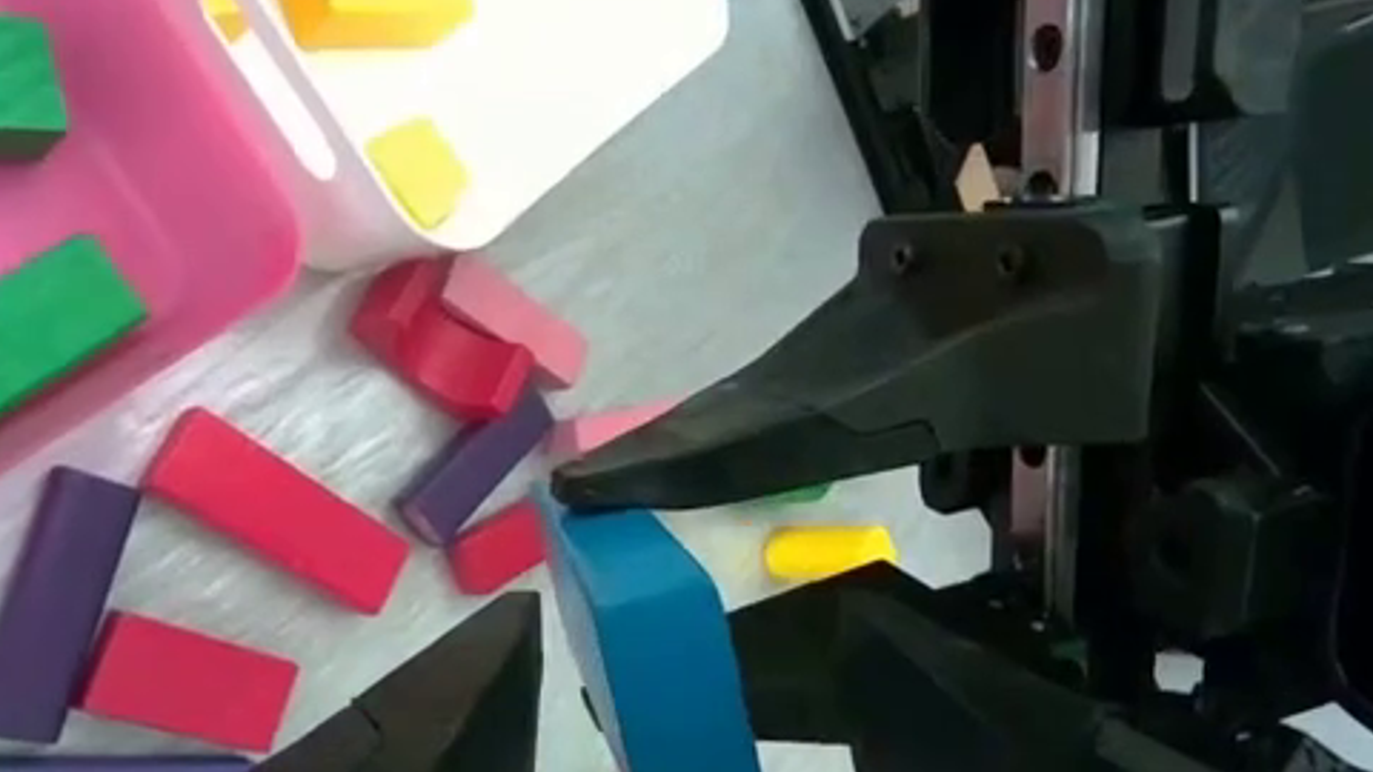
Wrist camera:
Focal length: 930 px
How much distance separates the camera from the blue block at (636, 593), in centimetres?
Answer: Around 10.2 centimetres.
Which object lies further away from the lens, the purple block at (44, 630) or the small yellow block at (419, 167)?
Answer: The small yellow block.
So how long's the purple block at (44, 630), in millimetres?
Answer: Around 74 millimetres.
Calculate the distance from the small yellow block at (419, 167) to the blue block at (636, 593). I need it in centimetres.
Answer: Around 26.2 centimetres.
